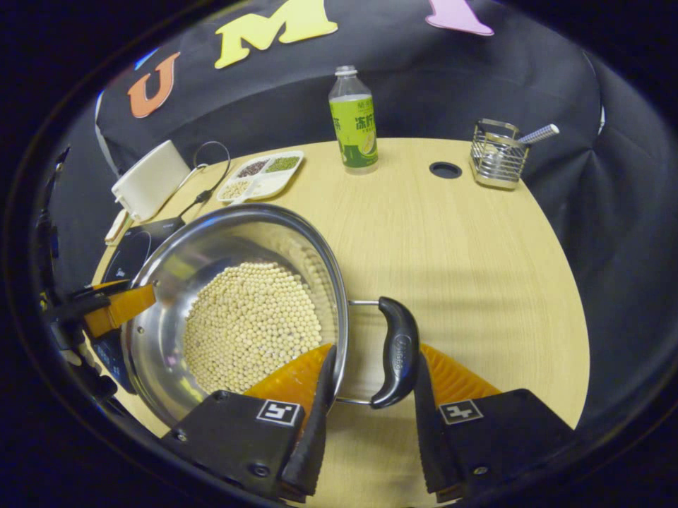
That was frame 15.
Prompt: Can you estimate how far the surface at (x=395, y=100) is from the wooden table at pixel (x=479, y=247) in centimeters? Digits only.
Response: 48.0

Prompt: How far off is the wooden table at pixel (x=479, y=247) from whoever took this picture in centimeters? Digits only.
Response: 22.7

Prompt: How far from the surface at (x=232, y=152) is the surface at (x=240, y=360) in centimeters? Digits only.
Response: 69.3

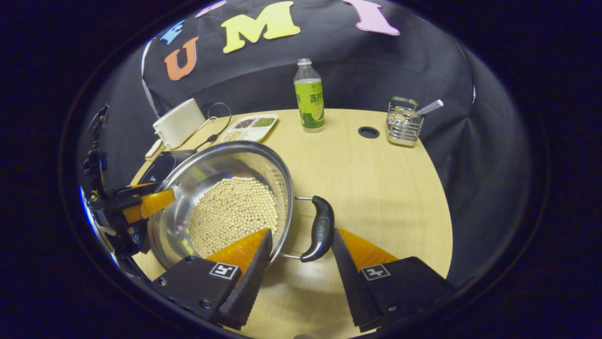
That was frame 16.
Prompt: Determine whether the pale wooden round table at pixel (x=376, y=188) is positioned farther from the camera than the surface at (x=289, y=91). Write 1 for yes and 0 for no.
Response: 0

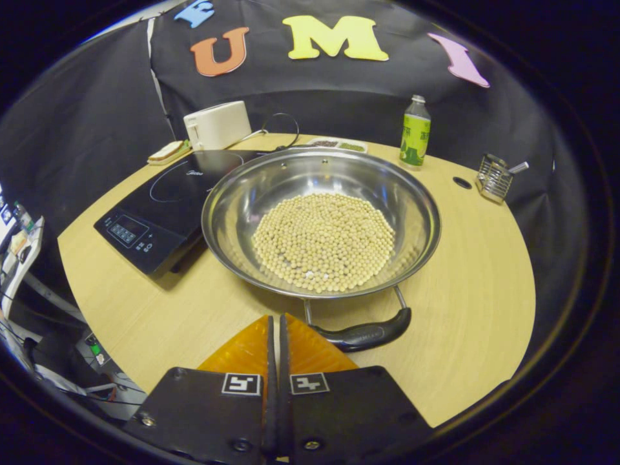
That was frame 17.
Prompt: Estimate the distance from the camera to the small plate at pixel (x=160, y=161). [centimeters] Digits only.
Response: 50.1

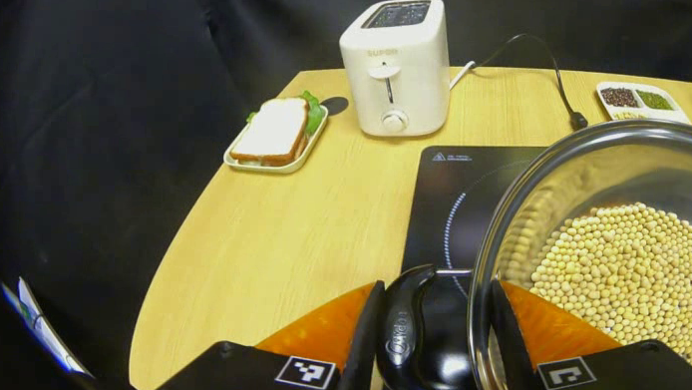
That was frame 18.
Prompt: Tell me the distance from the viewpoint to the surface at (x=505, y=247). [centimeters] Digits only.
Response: 14.7

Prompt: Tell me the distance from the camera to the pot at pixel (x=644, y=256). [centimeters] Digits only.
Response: 14.2

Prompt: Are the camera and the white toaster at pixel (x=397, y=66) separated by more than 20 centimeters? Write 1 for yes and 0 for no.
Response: 1

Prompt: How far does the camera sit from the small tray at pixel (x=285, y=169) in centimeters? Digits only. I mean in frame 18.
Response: 41.2

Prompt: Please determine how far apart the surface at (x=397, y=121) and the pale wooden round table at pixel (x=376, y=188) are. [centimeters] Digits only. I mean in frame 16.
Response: 20.7

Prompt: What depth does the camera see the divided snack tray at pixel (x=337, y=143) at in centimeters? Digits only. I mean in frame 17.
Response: 53.1

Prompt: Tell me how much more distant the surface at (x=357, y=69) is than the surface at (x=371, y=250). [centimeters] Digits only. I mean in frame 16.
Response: 30.8

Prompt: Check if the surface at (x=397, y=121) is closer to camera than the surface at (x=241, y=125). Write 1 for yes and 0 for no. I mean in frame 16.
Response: 1

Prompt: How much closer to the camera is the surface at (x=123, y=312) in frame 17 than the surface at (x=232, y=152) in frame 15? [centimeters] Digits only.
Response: 43.6

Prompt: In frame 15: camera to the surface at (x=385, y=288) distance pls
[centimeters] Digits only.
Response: 22.4

